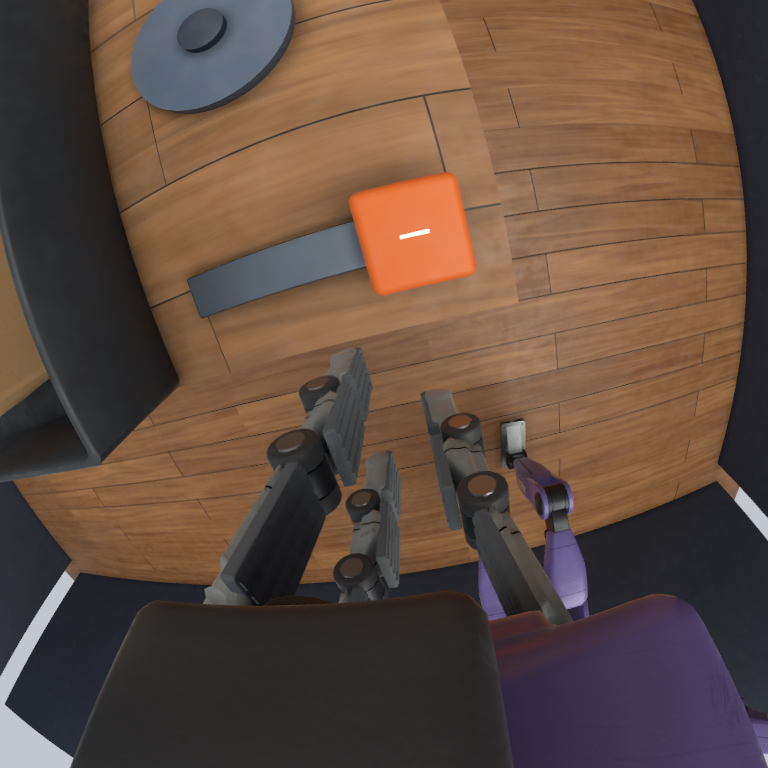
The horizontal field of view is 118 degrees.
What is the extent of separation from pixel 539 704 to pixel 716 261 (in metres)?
1.75

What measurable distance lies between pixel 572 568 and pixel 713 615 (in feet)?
3.44

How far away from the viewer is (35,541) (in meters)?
1.73

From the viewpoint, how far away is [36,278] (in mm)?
218

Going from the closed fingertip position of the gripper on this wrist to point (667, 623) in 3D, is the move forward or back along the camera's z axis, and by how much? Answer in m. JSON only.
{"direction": "back", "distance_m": 0.125}

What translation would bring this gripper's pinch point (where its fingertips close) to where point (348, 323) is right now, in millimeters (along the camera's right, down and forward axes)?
(-47, -89, 248)

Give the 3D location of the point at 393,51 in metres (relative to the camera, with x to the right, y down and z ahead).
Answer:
(0.010, -0.338, 0.272)

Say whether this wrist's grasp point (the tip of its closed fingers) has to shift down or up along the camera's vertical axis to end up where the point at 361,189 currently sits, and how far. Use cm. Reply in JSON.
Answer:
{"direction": "up", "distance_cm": 21.8}

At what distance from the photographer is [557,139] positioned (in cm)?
91.6

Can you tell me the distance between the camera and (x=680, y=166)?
892 millimetres

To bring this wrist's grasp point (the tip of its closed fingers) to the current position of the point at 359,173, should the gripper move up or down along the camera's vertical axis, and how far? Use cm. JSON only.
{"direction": "up", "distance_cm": 23.4}

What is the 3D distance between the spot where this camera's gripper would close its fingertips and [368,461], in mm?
29

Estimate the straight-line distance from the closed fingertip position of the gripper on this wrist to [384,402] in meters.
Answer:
1.17

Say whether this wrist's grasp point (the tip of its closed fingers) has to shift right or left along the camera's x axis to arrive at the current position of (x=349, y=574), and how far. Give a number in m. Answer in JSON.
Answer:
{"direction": "left", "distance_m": 0.020}

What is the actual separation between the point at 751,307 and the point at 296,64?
1.88m

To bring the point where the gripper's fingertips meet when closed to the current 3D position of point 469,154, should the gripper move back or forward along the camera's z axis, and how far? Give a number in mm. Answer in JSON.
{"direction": "forward", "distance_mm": 168}

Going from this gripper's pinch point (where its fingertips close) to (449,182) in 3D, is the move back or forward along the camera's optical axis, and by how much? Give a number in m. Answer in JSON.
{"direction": "forward", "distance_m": 0.108}

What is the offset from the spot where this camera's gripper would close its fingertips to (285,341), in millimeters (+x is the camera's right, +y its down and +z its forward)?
(-120, -71, 258)

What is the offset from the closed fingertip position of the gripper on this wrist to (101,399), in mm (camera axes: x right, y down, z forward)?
(-283, -8, 137)

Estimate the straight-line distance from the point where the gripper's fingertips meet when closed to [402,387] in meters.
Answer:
1.14
